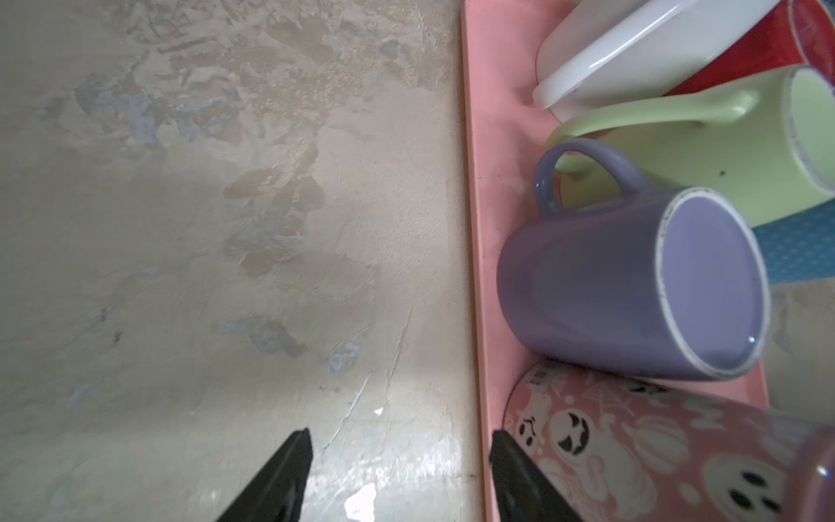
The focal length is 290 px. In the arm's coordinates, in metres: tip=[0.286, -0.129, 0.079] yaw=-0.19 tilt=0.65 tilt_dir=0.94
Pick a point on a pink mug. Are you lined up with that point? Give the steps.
Pink mug: at (642, 452)
Spot straight below the gripper: (359, 367)
Offset right in the image ≈ 0.093 m
Offset up in the image ≈ -0.019 m
Image right, in the arm's axes = (cos(yaw), sin(yaw)) = (cos(-0.19), sin(-0.19)) = (0.982, -0.189)
Image up, in the arm's axes = (-sin(yaw), cos(yaw)) = (0.189, 0.982)
Move = offset right · image right + offset up · image up = 0.093 · (0.982, -0.189) + (-0.019) · (0.189, 0.982) = (0.088, -0.036) m
Target = tip + move = (0.286, -0.129) + (0.088, -0.036) = (0.374, -0.165) m
Length of the move = √(0.088² + (-0.036)²) = 0.095 m
Lined up (within 0.02 m)? 0.095 ≥ 0.02, so no
